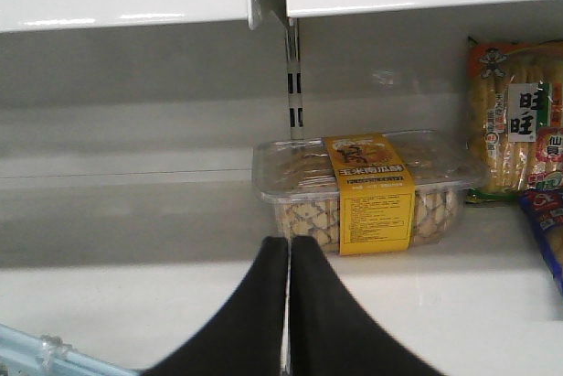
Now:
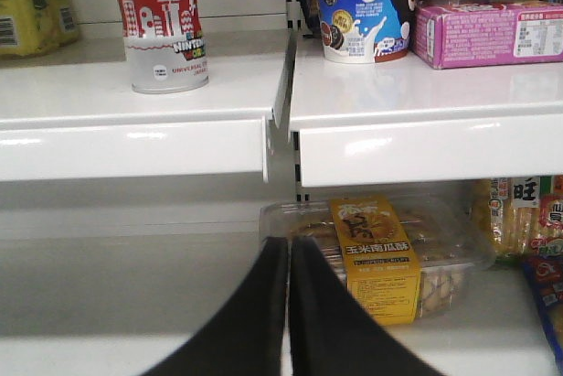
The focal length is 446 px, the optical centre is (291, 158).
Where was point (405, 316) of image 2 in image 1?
[399, 241]
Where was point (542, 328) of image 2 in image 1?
[539, 251]
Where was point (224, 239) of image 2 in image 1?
[218, 185]
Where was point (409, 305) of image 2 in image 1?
[404, 227]
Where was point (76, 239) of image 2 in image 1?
[69, 188]
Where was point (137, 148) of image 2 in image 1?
[119, 1]
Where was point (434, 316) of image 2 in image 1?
[429, 243]
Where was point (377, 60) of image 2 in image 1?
out of view
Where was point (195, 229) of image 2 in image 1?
[189, 177]
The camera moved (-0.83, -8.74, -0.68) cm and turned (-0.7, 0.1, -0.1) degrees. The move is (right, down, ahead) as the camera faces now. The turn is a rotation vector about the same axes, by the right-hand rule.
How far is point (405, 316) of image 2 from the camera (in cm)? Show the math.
In image 1: (399, 241)
Lens distortion: small
Corrected for the turn = (399, 241) rotated by (0.7, -0.1, 0.1) degrees = (398, 236)
Shift in y = 236 - 316 = -80 px
Pixels from centre = 236 - 158 = 78 px
Depth = (focal length · move down - pixels from centre · move ahead) / shift = (446 · (-8.74) - 78 · (-0.68)) / (-80) = (-3898.04 - (-53.04)) / (-80) = -3845 / (-80) = 48.1 cm
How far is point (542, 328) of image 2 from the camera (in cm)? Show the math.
In image 1: (539, 251)
Lens distortion: small
Corrected for the turn = (539, 251) rotated by (0.7, -0.1, 0.1) degrees = (537, 246)
Shift in y = 246 - 328 = -82 px
Pixels from centre = 246 - 158 = 88 px
Depth = (focal length · move down - pixels from centre · move ahead) / shift = (446 · (-8.74) - 88 · (-0.68)) / (-82) = (-3898.04 - (-59.84)) / (-82) = -3838.2 / (-82) = 46.8 cm
